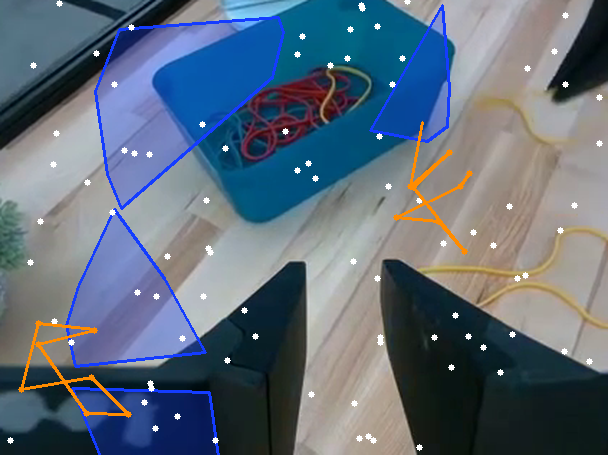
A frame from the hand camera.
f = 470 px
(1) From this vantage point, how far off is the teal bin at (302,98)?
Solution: Approximately 38.4cm
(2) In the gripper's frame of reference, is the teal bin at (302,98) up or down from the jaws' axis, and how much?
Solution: Up 0.5cm
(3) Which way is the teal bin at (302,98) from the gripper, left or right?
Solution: Left
